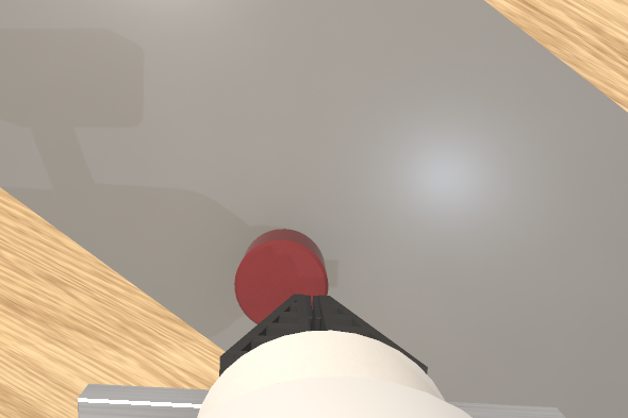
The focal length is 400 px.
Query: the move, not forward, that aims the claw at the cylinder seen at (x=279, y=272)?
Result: 1.2 centimeters to the left / 0.5 centimeters up.
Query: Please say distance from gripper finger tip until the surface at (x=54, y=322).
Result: ~14.2 centimeters.
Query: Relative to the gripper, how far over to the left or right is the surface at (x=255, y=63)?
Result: 2.4 centimeters to the left.
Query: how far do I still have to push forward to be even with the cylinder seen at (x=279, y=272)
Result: ~2.7 centimeters.
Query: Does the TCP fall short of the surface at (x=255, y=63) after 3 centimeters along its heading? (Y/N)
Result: Y.
